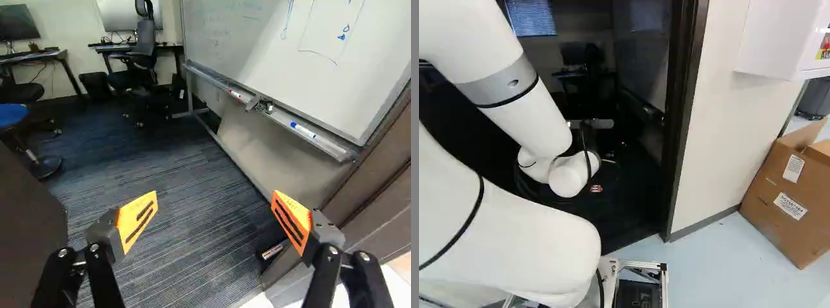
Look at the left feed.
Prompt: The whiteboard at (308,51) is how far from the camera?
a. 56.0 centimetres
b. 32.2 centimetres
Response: a

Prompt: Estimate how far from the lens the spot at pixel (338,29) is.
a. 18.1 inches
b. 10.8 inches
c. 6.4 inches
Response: a

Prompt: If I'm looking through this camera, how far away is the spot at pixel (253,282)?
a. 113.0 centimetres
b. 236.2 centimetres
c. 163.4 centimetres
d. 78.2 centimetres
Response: d

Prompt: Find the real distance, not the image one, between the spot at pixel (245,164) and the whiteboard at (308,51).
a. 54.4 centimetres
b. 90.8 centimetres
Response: b

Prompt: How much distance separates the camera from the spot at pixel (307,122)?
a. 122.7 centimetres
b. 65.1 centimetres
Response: b

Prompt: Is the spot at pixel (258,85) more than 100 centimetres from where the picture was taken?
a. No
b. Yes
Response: a

